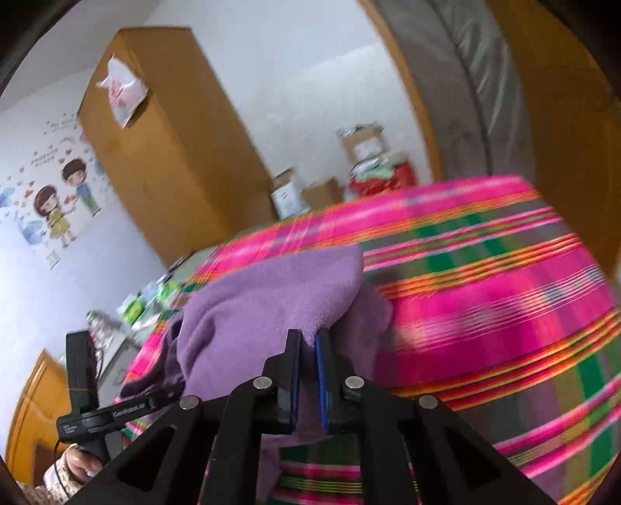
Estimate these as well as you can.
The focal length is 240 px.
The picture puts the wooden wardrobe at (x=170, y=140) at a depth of 83.2 cm.
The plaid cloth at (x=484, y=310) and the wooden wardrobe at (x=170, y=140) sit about 121.1 cm from each other.
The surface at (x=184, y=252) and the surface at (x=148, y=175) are 53.9 cm apart.
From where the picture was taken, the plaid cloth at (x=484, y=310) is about 18.1 cm away.
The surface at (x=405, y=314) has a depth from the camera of 22.7 cm.
